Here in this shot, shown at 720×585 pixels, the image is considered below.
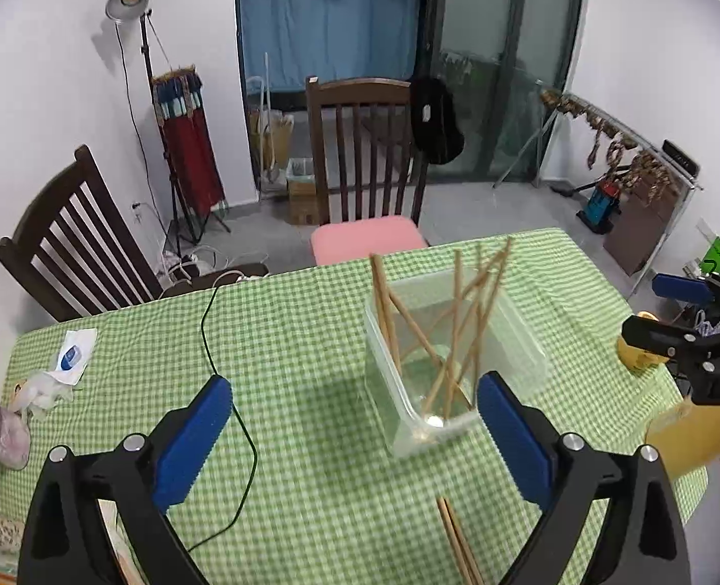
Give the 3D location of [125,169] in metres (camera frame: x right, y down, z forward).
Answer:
(-1.038, -0.547, 1.021)

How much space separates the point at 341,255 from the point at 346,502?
75.1 cm

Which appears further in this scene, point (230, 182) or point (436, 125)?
point (230, 182)

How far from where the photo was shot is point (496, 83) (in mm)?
1680

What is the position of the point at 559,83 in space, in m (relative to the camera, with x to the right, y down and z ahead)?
(1.588, -1.641, 1.675)

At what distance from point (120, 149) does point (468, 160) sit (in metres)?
2.279

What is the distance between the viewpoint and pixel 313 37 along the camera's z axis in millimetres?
2033

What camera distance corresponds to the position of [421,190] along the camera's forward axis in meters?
1.052

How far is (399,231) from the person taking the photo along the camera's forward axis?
1053 millimetres

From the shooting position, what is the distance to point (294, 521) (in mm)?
294

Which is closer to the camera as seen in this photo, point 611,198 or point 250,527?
point 250,527

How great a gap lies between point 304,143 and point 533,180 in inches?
79.03

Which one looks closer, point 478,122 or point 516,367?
point 516,367

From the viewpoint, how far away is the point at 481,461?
34.9 cm

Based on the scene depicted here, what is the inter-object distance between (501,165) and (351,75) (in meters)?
1.578

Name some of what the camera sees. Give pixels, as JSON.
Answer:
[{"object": "thin black cable", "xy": [256, 454]}, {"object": "yellow cup", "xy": [634, 353]}, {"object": "paper packet", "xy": [74, 354]}, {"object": "clear plastic container", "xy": [518, 334]}]

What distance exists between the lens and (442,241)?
177.3cm

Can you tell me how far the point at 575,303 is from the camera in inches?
20.92
